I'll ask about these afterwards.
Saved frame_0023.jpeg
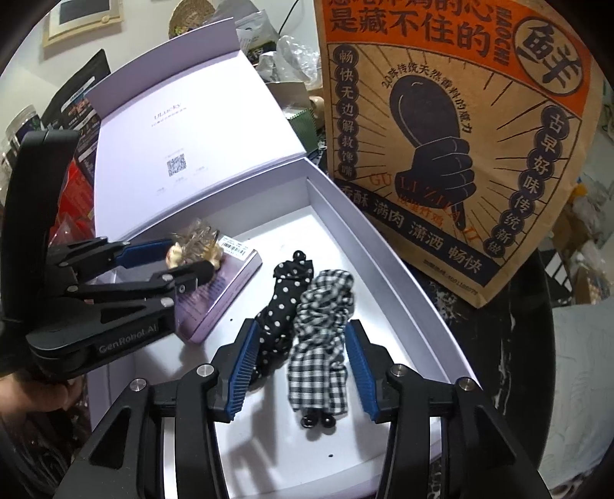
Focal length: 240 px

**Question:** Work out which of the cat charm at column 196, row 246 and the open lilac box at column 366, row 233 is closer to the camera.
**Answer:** The open lilac box

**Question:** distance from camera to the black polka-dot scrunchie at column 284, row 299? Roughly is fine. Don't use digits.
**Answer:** Fifteen centimetres

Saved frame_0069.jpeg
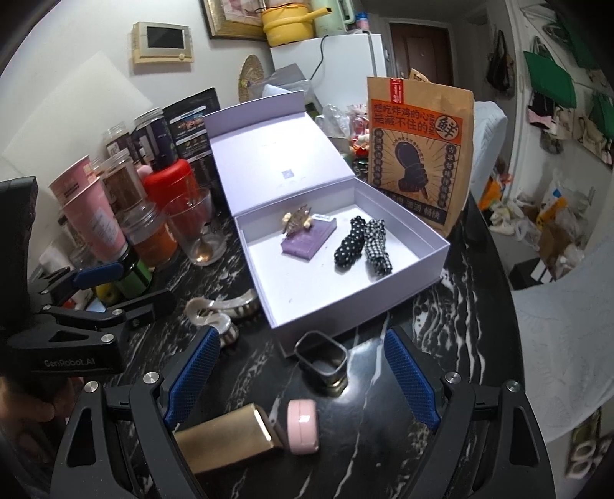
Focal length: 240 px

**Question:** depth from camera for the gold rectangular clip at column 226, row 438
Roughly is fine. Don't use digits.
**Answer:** Fifteen centimetres

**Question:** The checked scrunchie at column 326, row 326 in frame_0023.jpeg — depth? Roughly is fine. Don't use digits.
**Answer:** Thirteen centimetres

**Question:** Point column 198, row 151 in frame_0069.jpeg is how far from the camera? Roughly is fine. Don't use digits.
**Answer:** Forty-three centimetres

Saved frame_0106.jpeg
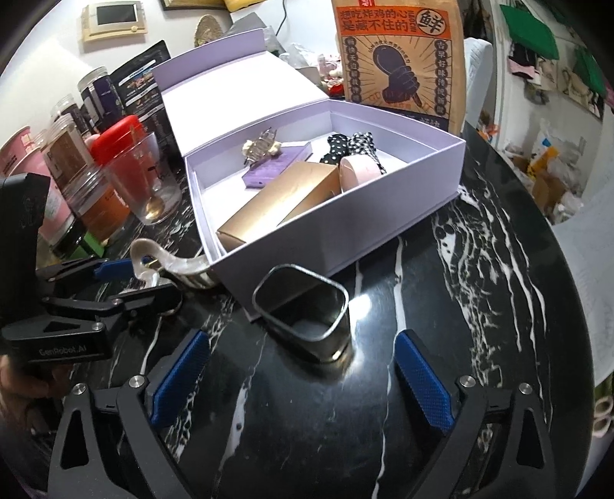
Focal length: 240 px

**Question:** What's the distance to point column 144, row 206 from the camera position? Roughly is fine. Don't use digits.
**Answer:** Twenty-five centimetres

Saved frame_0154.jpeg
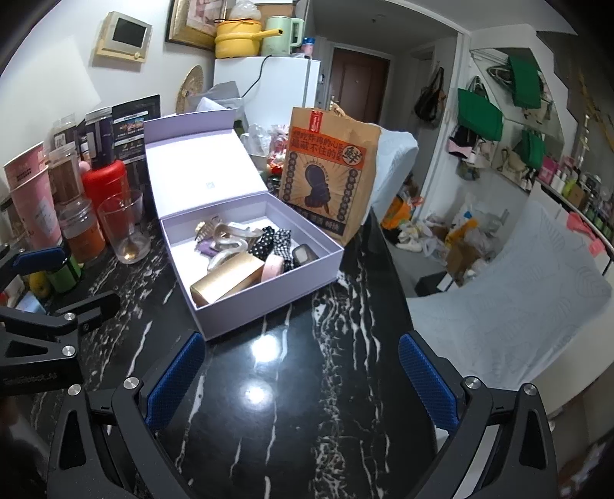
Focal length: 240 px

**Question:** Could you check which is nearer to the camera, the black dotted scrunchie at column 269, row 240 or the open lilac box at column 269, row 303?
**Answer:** The open lilac box

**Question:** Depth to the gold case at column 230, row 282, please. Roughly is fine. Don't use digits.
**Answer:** Twenty-nine centimetres

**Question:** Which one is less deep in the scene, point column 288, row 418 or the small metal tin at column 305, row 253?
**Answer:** Point column 288, row 418

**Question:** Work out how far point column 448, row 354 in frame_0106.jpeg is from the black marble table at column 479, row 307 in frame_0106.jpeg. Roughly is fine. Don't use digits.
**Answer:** Four centimetres

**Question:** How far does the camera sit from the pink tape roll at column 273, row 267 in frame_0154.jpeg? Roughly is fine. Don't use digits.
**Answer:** Thirty centimetres

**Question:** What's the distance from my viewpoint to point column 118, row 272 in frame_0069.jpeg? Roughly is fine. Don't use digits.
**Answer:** Nineteen centimetres

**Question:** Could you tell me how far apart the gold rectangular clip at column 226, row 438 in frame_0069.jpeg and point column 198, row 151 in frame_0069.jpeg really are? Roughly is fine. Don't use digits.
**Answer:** Fifty centimetres

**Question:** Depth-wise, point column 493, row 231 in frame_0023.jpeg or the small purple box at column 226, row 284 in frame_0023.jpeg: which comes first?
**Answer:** Point column 493, row 231 in frame_0023.jpeg

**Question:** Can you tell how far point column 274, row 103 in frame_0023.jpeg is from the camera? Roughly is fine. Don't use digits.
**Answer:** Twenty centimetres

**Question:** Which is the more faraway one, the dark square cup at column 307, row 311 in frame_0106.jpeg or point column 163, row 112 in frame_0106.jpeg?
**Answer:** Point column 163, row 112 in frame_0106.jpeg

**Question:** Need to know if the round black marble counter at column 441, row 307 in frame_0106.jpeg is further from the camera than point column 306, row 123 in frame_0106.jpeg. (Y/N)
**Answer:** N

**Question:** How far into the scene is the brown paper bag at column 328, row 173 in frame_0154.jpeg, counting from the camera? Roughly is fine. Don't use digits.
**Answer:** Thirty-eight centimetres

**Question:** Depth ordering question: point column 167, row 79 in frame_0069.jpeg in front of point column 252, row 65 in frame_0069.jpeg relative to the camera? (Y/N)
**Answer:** Y

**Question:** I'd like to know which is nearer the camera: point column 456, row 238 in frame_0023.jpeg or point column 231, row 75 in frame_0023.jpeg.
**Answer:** Point column 456, row 238 in frame_0023.jpeg

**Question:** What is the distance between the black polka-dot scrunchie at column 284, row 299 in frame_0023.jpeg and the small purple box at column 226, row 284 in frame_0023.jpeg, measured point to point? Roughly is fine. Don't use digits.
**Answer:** Five centimetres

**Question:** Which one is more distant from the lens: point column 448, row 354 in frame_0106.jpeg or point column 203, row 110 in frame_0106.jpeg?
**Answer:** Point column 203, row 110 in frame_0106.jpeg

